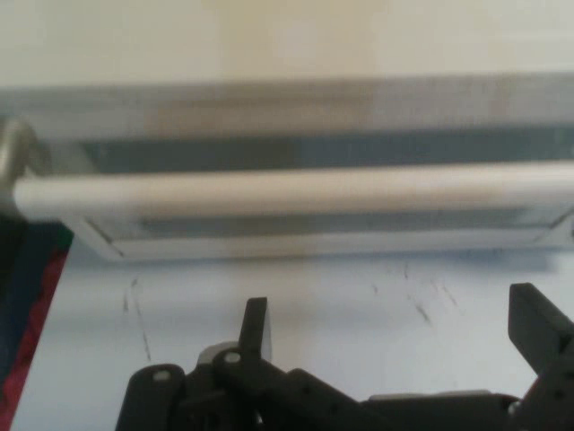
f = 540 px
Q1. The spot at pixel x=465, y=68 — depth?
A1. Roughly 10.8 inches.

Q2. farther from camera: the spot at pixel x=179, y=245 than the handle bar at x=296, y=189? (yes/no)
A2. Yes.

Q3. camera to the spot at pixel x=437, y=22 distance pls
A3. Roughly 11.2 inches.

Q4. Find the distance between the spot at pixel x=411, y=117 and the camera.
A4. Roughly 11.8 inches.

